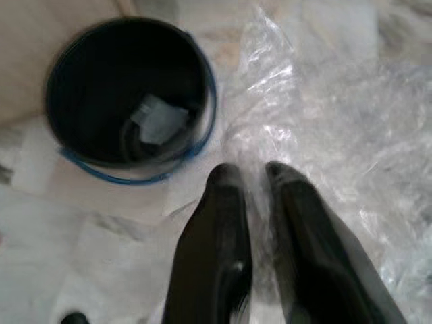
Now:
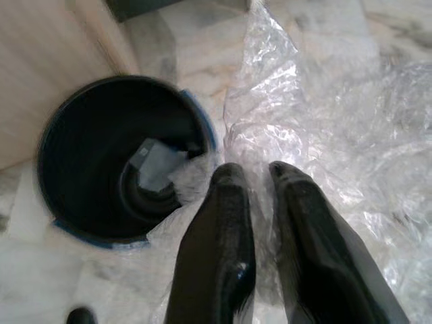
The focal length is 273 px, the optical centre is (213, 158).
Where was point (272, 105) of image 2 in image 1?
moved
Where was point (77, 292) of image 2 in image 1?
[80, 241]
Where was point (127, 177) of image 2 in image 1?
[129, 133]
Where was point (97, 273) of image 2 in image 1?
[99, 222]
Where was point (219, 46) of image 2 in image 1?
[221, 12]
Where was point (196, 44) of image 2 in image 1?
[199, 10]
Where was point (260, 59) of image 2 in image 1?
moved
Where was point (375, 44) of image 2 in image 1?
[375, 12]
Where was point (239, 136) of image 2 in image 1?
moved
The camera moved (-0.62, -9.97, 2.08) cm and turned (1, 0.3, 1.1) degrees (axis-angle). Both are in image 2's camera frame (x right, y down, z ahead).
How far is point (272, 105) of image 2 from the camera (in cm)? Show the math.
Match in image 1: it moved, so can't triangulate
Estimated depth ≈ 12.2 cm
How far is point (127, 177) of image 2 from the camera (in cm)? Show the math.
Match in image 1: (129, 133)
Lens distortion: small
With the camera's turn undone = (129, 133) rotated by (-1, -0.3, -1.1) degrees = (127, 139)
Disparity in y = 139 - 177 = -38 px
Pixels from centre = 139 - 158 = -19 px
Depth = (focal length × move down - pixels from centre × move ahead) / disparity = (273 × (-9.97) - (-19) × 2.08) / (-38) = (-2721.81 - (-39.52)) / (-38) = -2682.29 / (-38) = 70.6 cm
